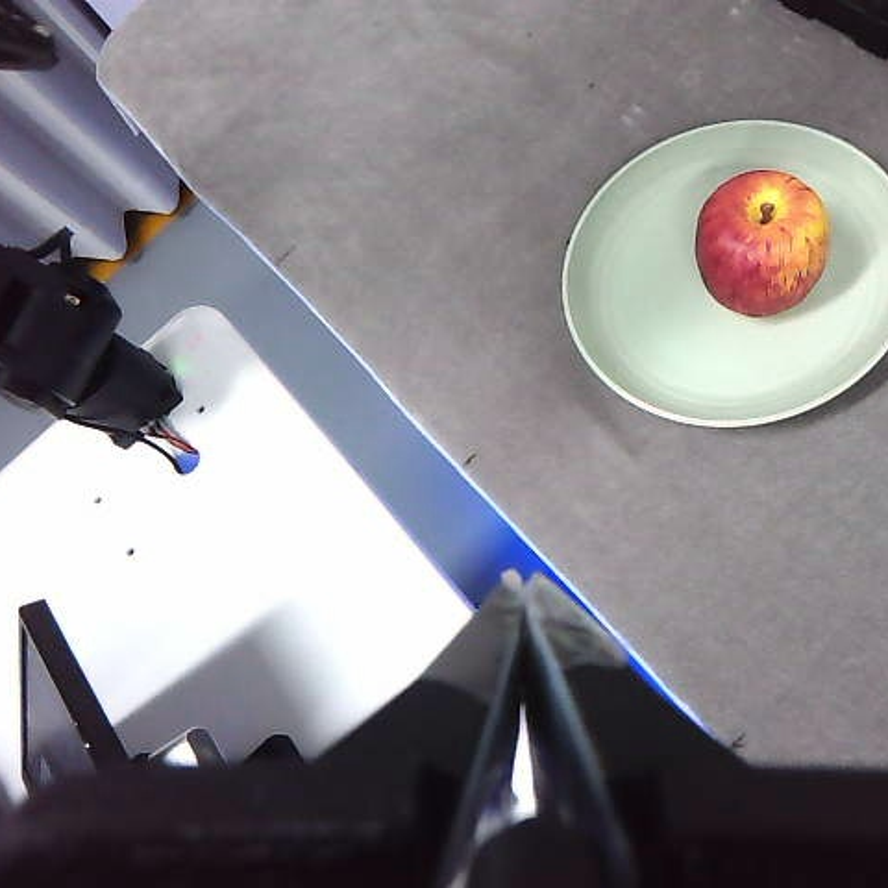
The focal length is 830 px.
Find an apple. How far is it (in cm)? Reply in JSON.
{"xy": [764, 243], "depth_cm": 43.3}
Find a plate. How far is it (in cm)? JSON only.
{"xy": [659, 333], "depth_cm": 50.5}
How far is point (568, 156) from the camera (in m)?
0.570
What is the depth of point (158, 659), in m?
0.515
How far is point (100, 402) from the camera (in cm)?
51.6
